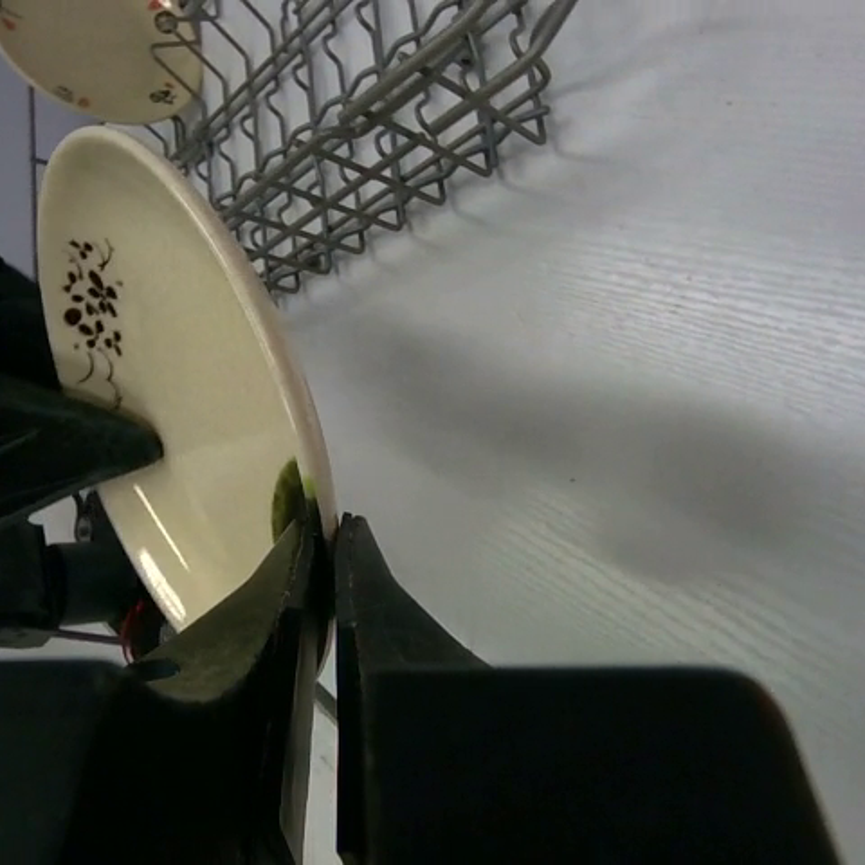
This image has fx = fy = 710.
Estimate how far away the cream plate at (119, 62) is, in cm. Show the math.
Actual size: about 13.8 cm
Edge pixels: (9, 61), (200, 61)
Apparent size = 200 - 9 = 191 px
Distance from the camera = focal length * actual size / apparent size = 710 * 13.8 / 191 = 51.3 cm
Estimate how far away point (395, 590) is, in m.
0.101
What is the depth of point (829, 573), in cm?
22.6
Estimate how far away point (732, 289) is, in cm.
25.1
